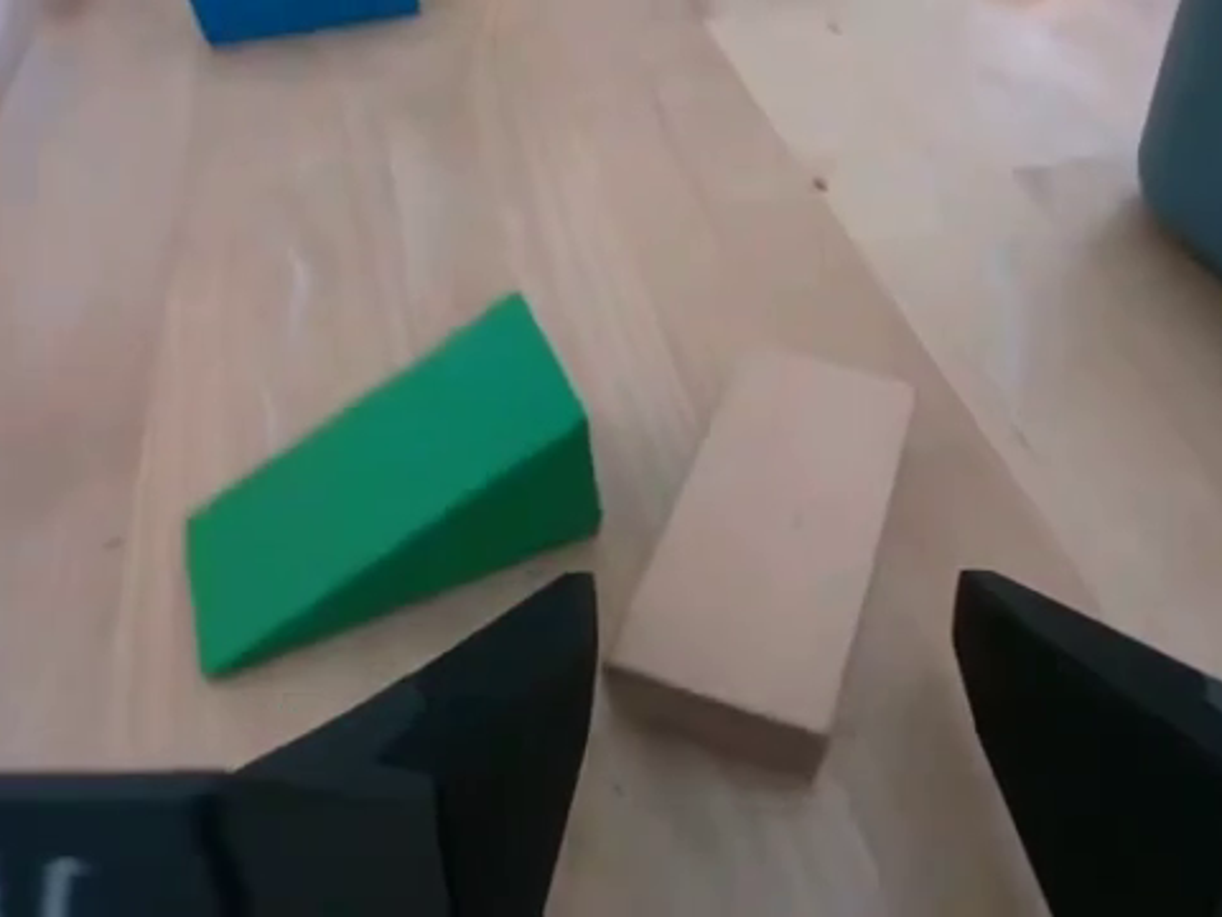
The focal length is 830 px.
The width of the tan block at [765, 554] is 28 mm.
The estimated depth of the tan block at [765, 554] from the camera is 111 mm.
